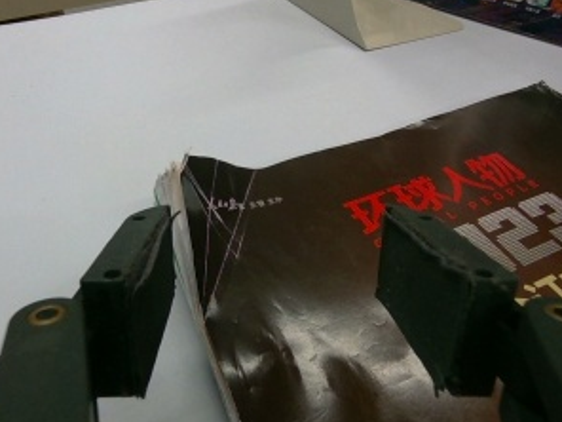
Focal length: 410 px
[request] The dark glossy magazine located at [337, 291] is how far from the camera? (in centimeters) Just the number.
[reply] 13.5
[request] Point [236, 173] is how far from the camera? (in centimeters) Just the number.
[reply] 16.1
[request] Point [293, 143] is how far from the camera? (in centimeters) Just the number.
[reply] 20.0
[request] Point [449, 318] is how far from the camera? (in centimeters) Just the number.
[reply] 7.4
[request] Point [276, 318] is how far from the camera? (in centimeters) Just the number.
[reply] 12.4
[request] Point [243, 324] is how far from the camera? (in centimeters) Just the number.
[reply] 12.0
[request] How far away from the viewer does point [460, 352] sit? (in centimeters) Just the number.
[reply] 7.2
